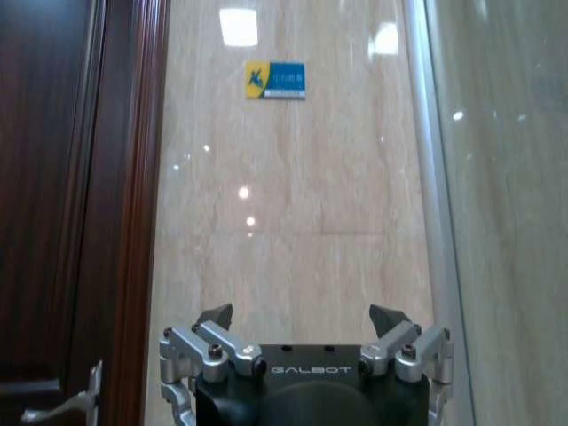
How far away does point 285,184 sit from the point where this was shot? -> approx. 0.556 meters
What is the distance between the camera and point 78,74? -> approx. 0.656 meters
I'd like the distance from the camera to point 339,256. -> approx. 0.532 meters
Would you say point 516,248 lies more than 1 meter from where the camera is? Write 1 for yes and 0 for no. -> 0
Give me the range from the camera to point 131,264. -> approx. 0.478 meters
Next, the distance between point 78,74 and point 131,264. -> approx. 0.410 meters
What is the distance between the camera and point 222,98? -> approx. 0.570 meters
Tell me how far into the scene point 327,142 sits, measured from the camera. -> approx. 0.578 meters
